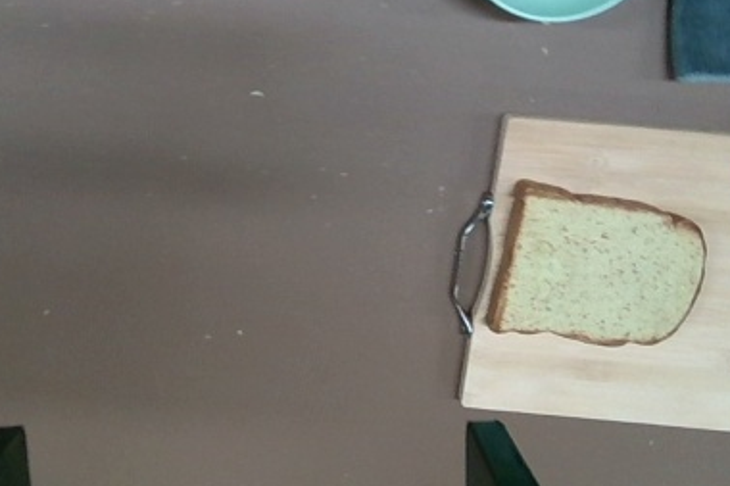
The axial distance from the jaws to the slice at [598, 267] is 368 mm.
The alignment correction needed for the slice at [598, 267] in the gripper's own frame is 232 mm to the right and 59 mm down.
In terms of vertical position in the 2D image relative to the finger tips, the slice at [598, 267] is further up.
